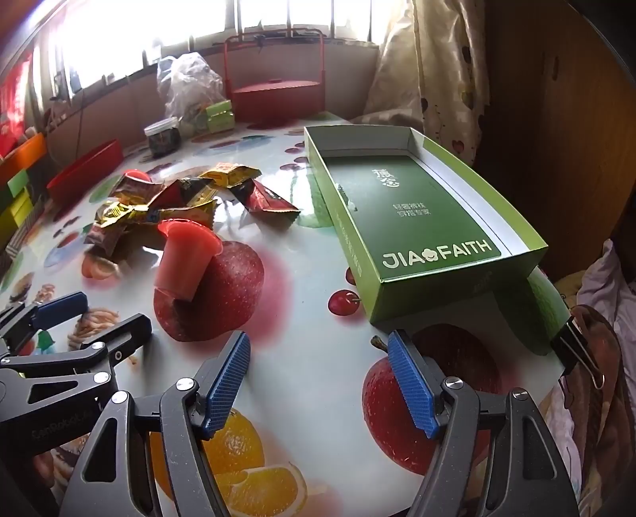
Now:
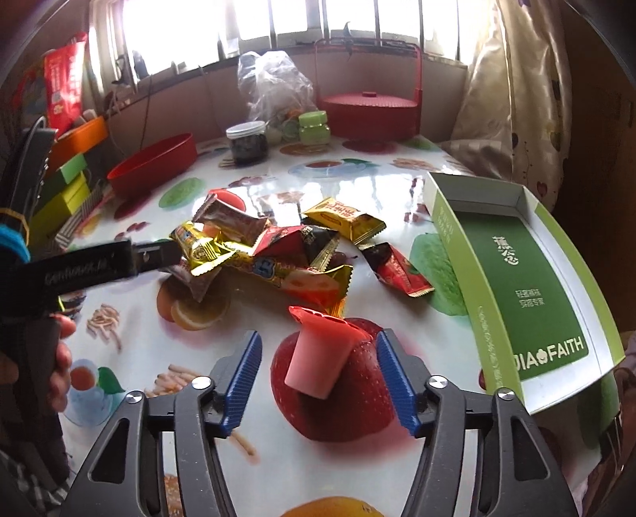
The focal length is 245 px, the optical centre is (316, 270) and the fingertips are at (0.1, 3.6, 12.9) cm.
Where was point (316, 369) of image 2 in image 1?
[172, 268]
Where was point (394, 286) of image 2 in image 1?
[257, 211]
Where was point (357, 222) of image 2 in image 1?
[233, 173]
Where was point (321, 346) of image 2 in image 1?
[176, 248]
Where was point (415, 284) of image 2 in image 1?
[275, 205]
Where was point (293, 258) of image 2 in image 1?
[175, 203]
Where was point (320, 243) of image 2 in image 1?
[195, 188]
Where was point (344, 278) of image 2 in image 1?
[212, 210]
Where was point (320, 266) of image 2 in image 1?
[194, 204]
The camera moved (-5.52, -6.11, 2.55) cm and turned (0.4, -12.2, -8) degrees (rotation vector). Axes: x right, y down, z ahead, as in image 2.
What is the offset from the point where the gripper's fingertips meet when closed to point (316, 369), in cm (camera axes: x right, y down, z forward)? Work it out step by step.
In image 1: (172, 268)
Lens distortion: too large to triangulate
Depth by eye: about 11.7 cm
Right of the camera: about 0.0 cm
Down from the camera: about 5.0 cm
Offset = (right, down, depth) - fingertips = (0.0, 5.0, 11.7) - (0.1, 3.6, 12.9) = (-0.1, 1.4, -1.2) cm
Would the fingertips close on that exact spot? yes
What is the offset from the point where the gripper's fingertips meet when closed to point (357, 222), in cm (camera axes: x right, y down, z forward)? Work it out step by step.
In image 1: (233, 173)
Lens distortion: too large to triangulate
Depth by eye: about 20.5 cm
Right of the camera = (x - centre x) * depth / focal length = (357 - 316) * 20.5 / 245 = 3.4 cm
Down from the camera = (y - centre y) * depth / focal length = (222 - 270) * 20.5 / 245 = -4.0 cm
Offset = (right, down, depth) - fingertips = (3.4, -4.0, 20.5) - (0.1, 3.6, 12.9) = (3.3, -7.6, 7.6) cm
Would the fingertips close on that exact spot? no
